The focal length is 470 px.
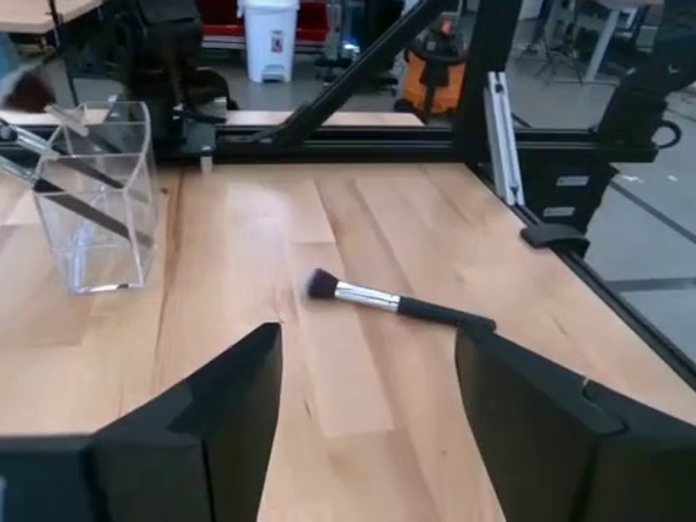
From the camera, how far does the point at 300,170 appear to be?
52.6 cm

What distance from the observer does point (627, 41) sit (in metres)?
4.125

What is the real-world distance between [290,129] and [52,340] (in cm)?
33.1

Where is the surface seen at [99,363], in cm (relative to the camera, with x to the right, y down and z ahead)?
(-14.9, 6.1, 27.3)

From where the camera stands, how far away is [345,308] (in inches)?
13.36

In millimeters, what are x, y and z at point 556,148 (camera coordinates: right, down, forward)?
(261, -142, 602)

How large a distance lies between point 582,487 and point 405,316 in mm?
276

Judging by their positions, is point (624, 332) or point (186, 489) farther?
point (624, 332)

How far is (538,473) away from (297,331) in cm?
24.9

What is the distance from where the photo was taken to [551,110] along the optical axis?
343.5 centimetres

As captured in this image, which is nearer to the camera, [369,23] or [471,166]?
[471,166]

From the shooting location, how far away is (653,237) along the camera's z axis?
7.461ft

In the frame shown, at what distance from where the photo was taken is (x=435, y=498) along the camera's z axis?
9.00 inches

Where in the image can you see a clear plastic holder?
(100, 196)

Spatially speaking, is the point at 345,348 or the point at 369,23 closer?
the point at 345,348

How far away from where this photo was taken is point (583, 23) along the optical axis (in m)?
4.253

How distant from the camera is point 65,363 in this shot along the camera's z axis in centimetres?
27.0

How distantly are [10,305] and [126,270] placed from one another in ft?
0.253
